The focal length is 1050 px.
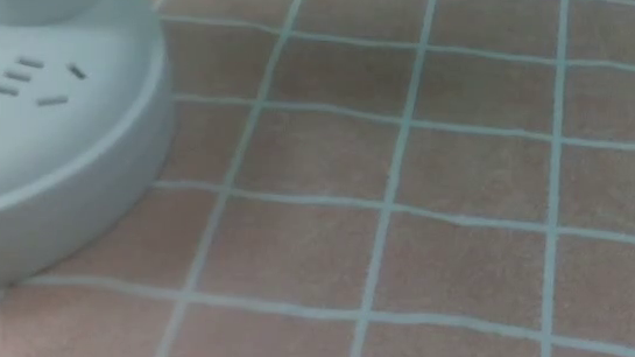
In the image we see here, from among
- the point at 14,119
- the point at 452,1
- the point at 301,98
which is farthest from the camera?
the point at 452,1

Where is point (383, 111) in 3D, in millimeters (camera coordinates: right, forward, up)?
(22, 344, 22)

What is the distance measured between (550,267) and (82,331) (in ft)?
0.414

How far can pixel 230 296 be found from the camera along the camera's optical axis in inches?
11.43

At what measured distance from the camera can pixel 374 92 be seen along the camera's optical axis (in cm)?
35.1

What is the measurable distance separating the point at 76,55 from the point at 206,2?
0.086 m

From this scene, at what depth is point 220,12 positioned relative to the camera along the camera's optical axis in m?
0.388

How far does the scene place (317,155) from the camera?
12.98 inches

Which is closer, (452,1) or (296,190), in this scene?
(296,190)

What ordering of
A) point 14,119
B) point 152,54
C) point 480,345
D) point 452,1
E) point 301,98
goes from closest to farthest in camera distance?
point 480,345
point 14,119
point 152,54
point 301,98
point 452,1

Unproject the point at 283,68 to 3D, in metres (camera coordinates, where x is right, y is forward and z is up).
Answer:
(-0.011, 0.362, 0.037)

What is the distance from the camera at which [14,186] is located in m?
0.284

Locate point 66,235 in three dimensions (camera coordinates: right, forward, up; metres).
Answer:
(-0.067, 0.297, -0.015)

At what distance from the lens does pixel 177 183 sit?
32.2 cm

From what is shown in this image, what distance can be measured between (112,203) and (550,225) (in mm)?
125

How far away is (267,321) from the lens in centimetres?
28.4

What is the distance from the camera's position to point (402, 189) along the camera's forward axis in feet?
1.043

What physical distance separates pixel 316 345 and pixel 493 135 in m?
0.098

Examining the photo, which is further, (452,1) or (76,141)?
(452,1)

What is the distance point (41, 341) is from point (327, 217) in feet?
0.272

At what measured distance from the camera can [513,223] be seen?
1.003 feet

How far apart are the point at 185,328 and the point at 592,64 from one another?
169 millimetres

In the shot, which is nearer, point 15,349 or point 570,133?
point 15,349
